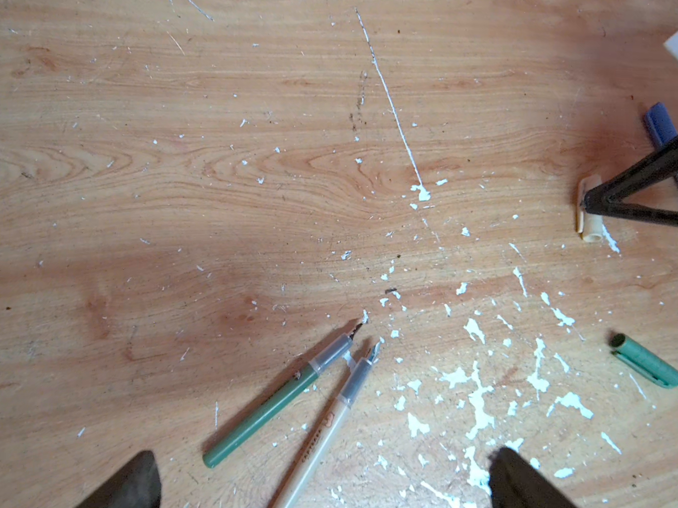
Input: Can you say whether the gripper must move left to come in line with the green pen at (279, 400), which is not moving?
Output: Yes
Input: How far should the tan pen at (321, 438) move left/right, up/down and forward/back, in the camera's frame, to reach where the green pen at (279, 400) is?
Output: 2.6 cm left, then 2.2 cm up, then 0.0 cm forward
